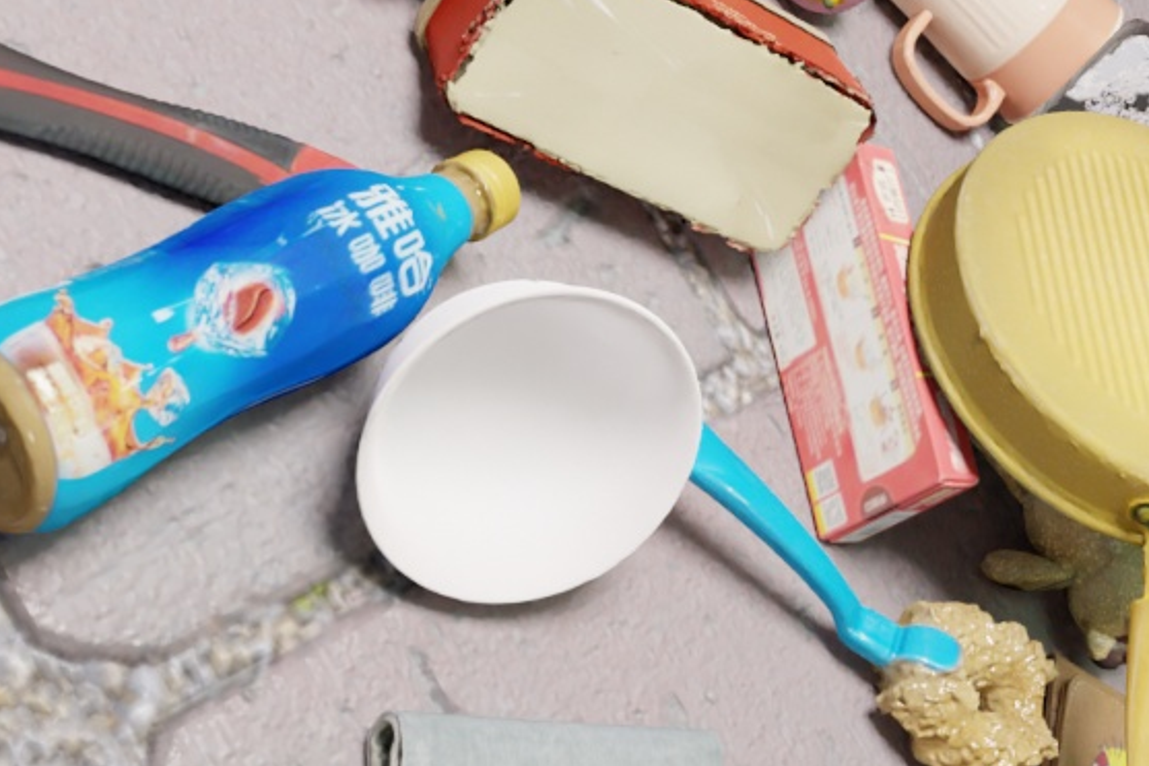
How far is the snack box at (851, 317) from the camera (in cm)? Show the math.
Endpoints: (858, 147), (948, 500)
Real size ≈ 15.2 cm
Apparent size = √((948 - 858)² + (500 - 147)²) = 364 px
Focal length ≈ 1890 px
Depth = focal length × real size / apparent size = 1890 × 15.2 / 364 = 78.9 cm
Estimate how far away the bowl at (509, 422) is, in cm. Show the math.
Endpoints: (356, 448), (700, 446)
Real size ≈ 11.7 cm
Apparent size = √((700 - 356)² + (448 - 446)²) = 344 px
Depth = focal length × real size / apparent size = 1890 × 11.7 / 344 = 64.3 cm
